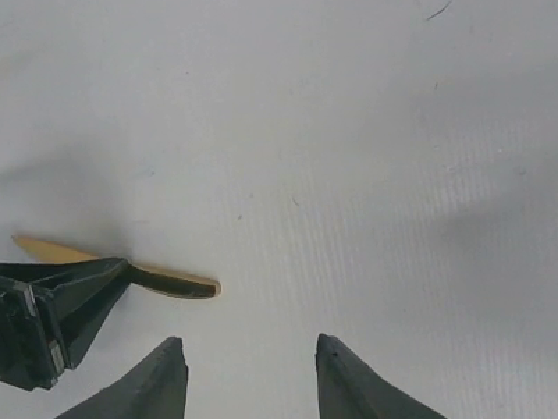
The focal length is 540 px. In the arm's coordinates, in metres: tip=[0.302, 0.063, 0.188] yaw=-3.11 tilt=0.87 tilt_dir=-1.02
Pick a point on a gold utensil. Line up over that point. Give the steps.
Gold utensil: at (176, 284)
Where the gripper would land: (417, 268)
Error right in the picture: about -0.167 m
Error up in the picture: about -0.022 m
Picture right, in the arm's axes = (cos(yaw), sin(yaw)) = (cos(-3.11), sin(-3.11)) = (-1.000, -0.032)
Picture up, in the arm's axes = (-sin(yaw), cos(yaw)) = (0.032, -1.000)
Move = error right * picture right + error up * picture up = -0.167 * (-1.000, -0.032) + (-0.022) * (0.032, -1.000) = (0.166, 0.027) m
New position = tip + move = (0.302, 0.063) + (0.166, 0.027) = (0.468, 0.090) m
Length of the move = sqrt(0.166^2 + 0.027^2) = 0.168 m
Lined up to begin with (within 0.02 m)? 0.168 >= 0.02, so no
